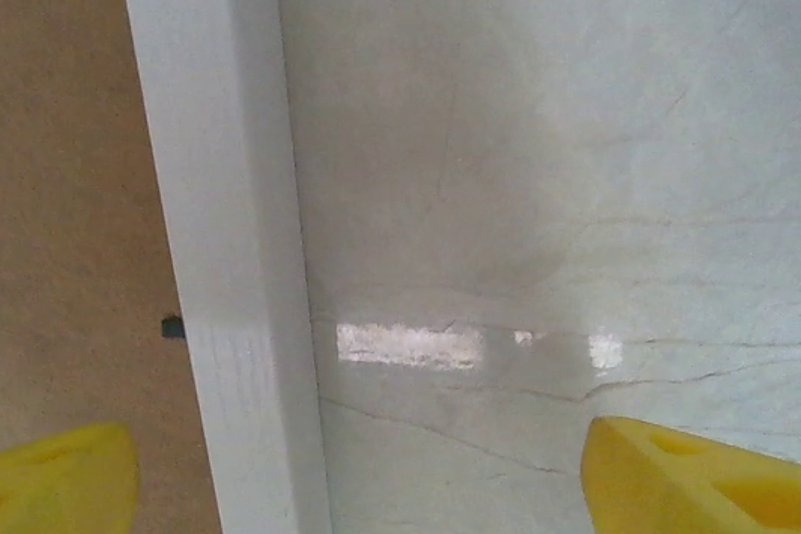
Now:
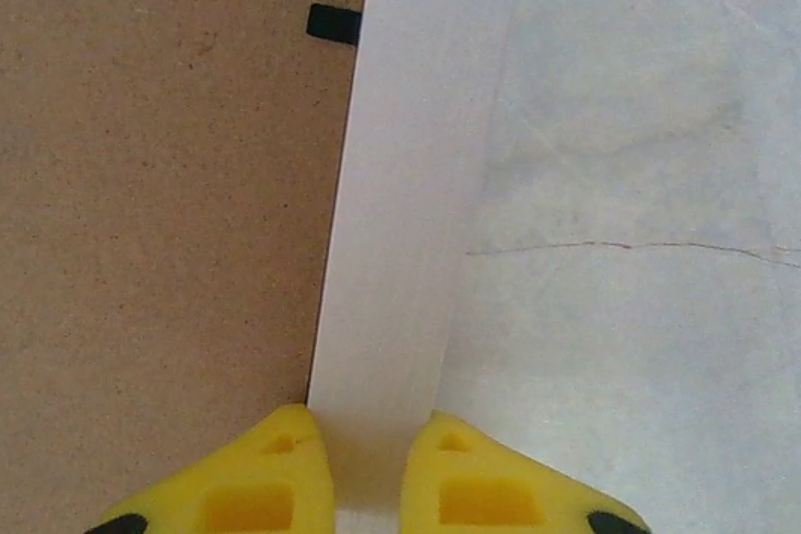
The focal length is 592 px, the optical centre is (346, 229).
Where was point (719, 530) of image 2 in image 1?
[760, 17]
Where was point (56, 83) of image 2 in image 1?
out of view
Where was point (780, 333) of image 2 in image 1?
out of view
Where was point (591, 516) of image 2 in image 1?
on the gripper
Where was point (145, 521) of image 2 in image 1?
on the gripper
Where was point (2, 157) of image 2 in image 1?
out of view
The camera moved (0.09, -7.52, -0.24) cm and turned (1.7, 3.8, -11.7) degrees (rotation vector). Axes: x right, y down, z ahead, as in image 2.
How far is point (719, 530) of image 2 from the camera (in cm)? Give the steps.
Same point in image 1: (760, 17)
Lens distortion: small
Corrected for the turn = (760, 17) rotated by (-1.7, -3.8, 11.7) degrees = (732, 125)
Parallax in y = 125 - 530 = -405 px
Pixels from centre = 125 - 229 = -104 px
Depth = (focal length * move down - pixels from centre * move ahead) / parallax = (592 * (-7.52) - (-104) * (-0.24)) / (-405) = (-4451.84 - 24.96) / (-405) = -4476.8 / (-405) = 11.1 cm
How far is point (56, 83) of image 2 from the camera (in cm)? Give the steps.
Same point in image 1: out of view, so can't triangulate
Estimated depth ~ 10.8 cm
